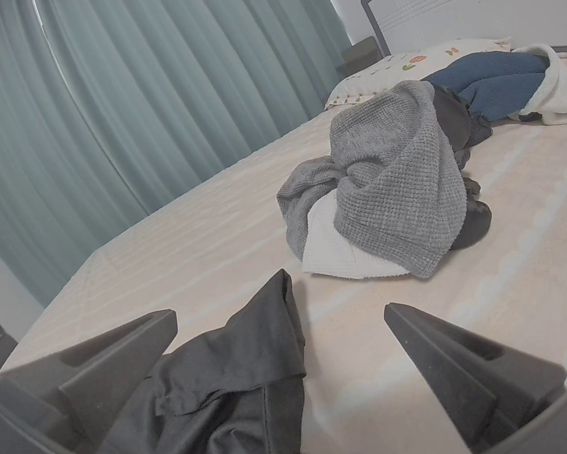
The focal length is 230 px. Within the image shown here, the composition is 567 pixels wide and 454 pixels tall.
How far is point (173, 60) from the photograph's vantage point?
38.64 inches

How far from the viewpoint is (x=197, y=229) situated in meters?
0.496

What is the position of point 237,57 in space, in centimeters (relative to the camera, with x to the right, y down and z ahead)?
(-25.9, -94.8, 105.9)

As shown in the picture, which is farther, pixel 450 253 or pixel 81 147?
pixel 81 147

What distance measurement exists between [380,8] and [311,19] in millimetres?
507

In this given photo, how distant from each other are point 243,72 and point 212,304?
1.293 metres

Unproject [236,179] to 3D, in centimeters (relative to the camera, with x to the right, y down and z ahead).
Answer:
(-14.8, -14.6, 69.7)

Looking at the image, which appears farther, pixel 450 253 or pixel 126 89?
pixel 126 89

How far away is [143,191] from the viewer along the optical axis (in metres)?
1.267

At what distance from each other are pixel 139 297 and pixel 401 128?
1.466 feet

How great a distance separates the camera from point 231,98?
3.797 ft

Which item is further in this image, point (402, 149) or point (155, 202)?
point (155, 202)

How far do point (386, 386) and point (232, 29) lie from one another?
1517mm

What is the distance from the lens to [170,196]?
1.322 m

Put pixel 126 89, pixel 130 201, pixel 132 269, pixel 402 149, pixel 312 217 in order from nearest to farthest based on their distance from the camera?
pixel 402 149, pixel 312 217, pixel 132 269, pixel 126 89, pixel 130 201

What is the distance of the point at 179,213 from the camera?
709mm

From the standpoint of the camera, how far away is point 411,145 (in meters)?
0.143

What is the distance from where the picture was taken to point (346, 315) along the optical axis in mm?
172

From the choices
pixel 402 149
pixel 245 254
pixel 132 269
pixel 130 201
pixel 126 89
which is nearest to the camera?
pixel 402 149

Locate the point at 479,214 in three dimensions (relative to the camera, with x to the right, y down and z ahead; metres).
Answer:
(0.152, -0.005, 0.145)

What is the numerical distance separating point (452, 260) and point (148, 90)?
58.26 inches

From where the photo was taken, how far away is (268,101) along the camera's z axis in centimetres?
121.1

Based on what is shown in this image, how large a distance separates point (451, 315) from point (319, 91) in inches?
58.40
